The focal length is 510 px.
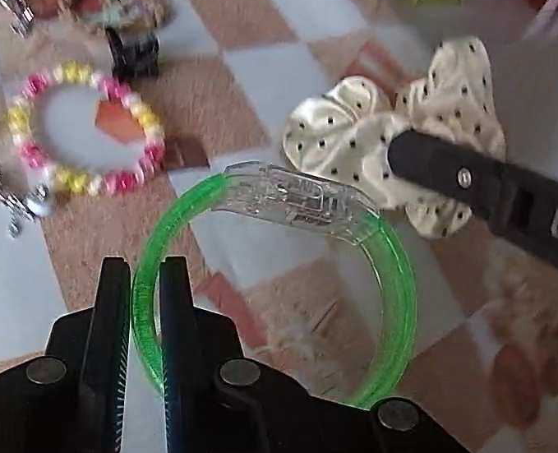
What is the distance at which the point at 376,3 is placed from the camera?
365 millimetres

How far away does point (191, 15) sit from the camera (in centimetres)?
28.9

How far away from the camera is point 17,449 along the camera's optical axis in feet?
0.197

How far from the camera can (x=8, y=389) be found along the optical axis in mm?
71

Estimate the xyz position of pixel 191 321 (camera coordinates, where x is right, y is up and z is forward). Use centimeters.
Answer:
(-1.7, -1.9, 10.0)

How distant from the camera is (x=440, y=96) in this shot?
18.9 cm

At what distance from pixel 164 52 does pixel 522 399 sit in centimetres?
29.1

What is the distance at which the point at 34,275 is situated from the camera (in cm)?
18.5

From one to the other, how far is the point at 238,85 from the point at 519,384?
24.2cm

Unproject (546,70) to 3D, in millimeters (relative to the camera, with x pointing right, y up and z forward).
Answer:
(1290, 640, 2063)

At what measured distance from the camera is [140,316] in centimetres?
12.8

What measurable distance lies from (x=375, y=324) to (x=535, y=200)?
0.139 metres

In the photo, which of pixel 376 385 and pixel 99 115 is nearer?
pixel 376 385

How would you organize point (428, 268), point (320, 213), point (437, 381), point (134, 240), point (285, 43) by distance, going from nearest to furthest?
point (320, 213)
point (134, 240)
point (437, 381)
point (428, 268)
point (285, 43)

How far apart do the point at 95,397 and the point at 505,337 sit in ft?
0.856

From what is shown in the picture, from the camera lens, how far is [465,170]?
0.161m

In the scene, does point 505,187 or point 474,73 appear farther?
point 474,73

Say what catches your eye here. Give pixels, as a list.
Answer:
- green translucent bangle (388, 279)
